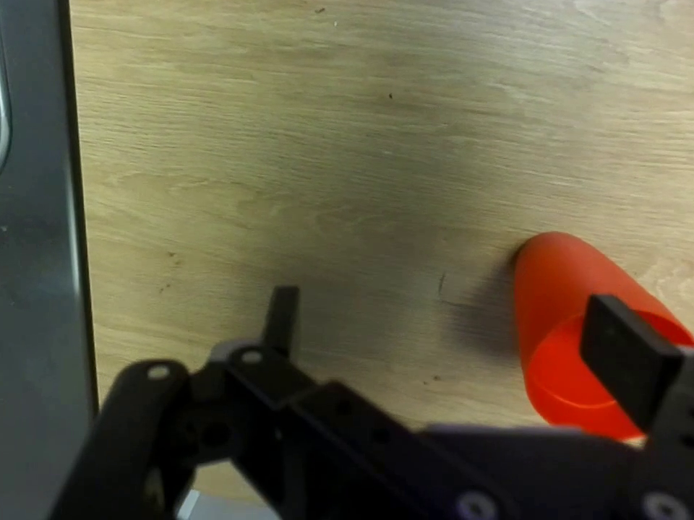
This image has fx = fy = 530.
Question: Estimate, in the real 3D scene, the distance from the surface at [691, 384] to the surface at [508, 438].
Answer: 1.6 inches.

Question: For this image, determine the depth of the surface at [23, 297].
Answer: 18.0 inches.

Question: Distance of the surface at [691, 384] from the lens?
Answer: 4.2 inches.

